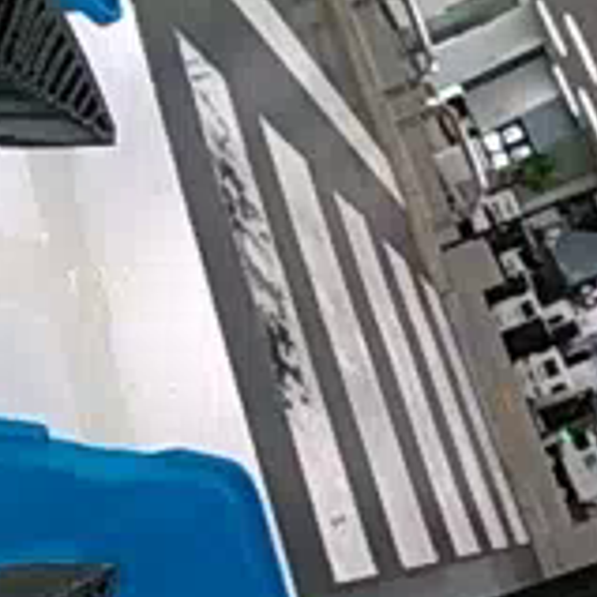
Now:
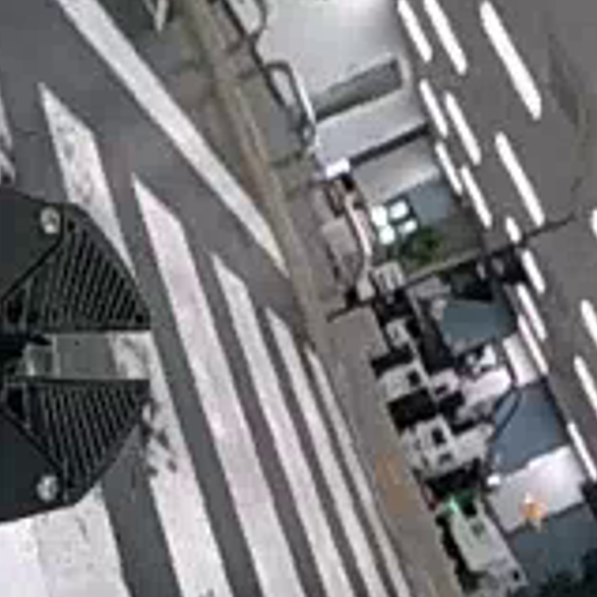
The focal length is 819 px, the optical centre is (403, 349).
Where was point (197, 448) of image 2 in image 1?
[325, 377]
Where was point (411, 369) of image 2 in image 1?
[525, 300]
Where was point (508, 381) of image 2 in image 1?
out of view
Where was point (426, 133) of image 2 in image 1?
[543, 53]
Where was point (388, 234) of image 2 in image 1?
[502, 159]
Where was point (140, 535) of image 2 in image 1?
[278, 463]
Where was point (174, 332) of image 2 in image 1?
[300, 261]
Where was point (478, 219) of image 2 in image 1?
out of view
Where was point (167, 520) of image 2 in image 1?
[301, 450]
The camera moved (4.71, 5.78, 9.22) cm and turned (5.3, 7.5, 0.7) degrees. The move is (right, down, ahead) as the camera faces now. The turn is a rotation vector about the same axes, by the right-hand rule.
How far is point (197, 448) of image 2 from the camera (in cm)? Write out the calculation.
In image 1: (325, 377)
Lens distortion: small
Corrected for the turn = (325, 377) rotated by (-5.3, -7.5, -0.7) degrees = (215, 456)
Shift in x = 215 - 197 = 18 px
Pixels from centre = 215 - 403 = -188 px
Depth = (focal length * move right - pixels from centre * move ahead) / shift = (819 * 4.71 - (-188) * 9.22) / 18 = (3857.49 - (-1733.36)) / 18 = 5590.85 / 18 = 310.6 cm
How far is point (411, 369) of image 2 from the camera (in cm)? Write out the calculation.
In image 1: (525, 300)
Lens distortion: small
Corrected for the turn = (525, 300) rotated by (-5.3, -7.5, -0.7) degrees = (417, 375)
Shift in x = 417 - 411 = 6 px, too small to triangulate
Depth by eye: about 967.0 cm
